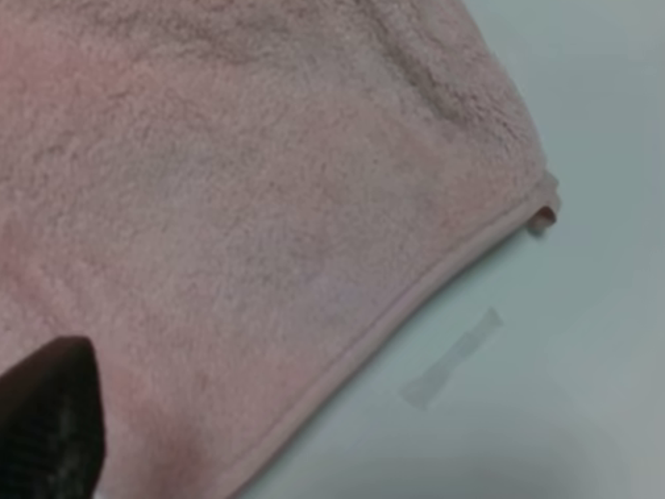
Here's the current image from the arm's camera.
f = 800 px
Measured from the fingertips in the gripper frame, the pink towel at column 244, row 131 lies 35 mm left, 6 mm up and 100 mm forward.
